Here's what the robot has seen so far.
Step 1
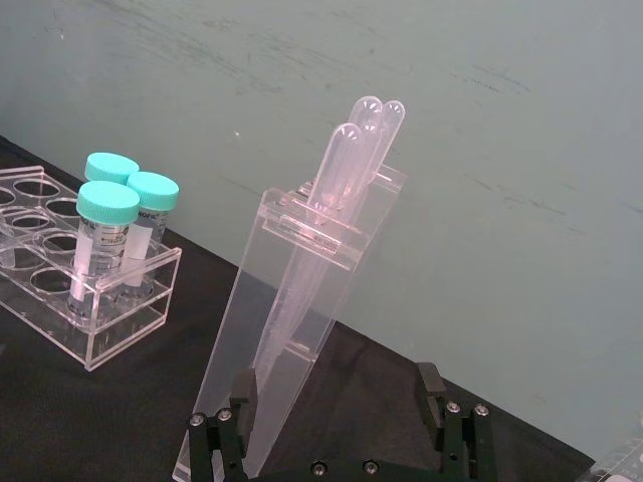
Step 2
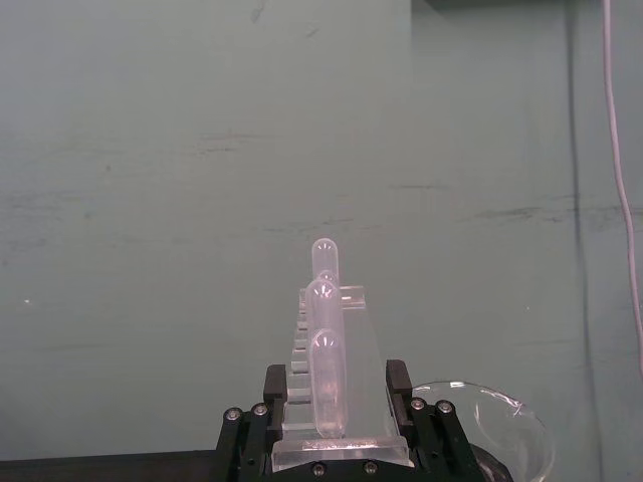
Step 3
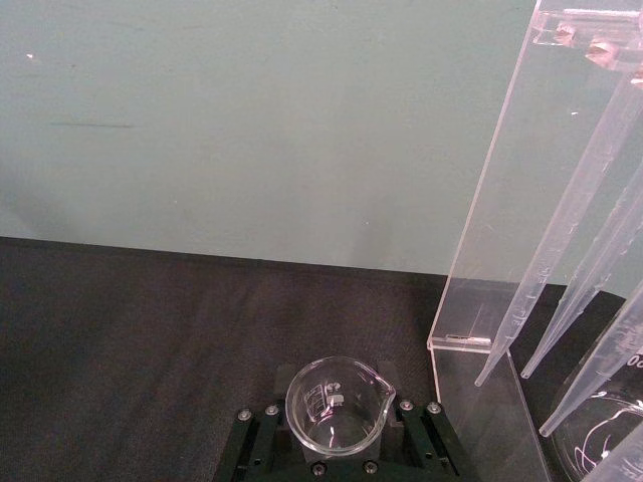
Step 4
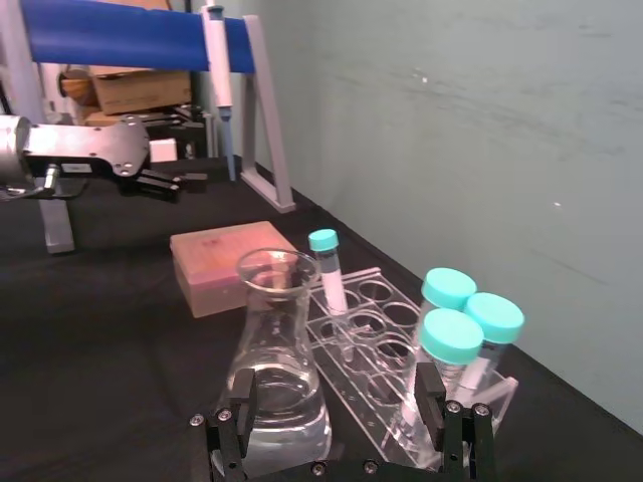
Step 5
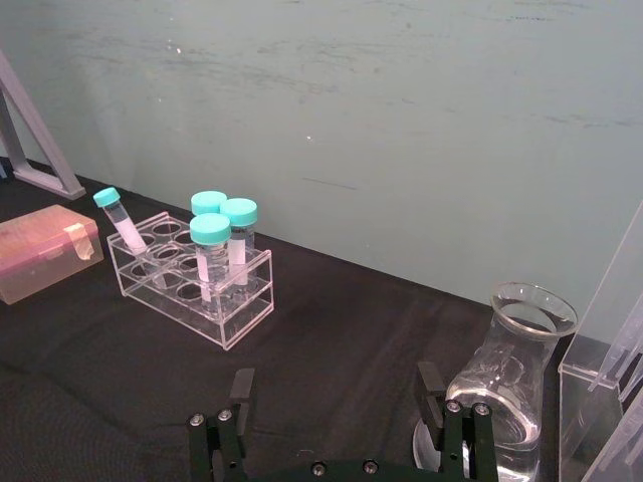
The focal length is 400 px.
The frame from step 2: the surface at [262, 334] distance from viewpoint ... 0.65 metres.
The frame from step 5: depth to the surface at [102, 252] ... 0.51 metres.
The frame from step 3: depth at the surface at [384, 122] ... 0.50 metres.
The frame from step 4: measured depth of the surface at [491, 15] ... 0.63 metres.
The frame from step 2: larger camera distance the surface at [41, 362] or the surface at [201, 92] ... The surface at [41, 362].
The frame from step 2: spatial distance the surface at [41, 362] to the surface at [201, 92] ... 0.53 metres.
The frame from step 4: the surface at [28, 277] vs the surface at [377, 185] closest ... The surface at [28, 277].
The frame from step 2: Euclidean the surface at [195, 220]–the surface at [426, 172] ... 0.35 metres.
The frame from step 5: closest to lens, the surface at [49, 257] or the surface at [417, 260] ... The surface at [49, 257].
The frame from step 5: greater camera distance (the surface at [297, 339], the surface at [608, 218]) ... The surface at [608, 218].
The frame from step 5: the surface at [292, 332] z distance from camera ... 0.40 metres.
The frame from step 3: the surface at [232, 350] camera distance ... 0.24 metres.
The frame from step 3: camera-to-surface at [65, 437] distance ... 0.20 metres.
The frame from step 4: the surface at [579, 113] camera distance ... 0.55 metres.
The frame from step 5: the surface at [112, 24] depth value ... 0.88 metres.
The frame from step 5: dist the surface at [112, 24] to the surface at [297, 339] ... 0.89 metres.
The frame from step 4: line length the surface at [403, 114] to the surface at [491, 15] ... 0.24 metres.
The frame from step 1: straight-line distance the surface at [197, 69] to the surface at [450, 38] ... 0.42 metres.
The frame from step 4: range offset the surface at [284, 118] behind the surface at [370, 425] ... 0.93 metres.
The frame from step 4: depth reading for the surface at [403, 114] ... 0.83 metres.
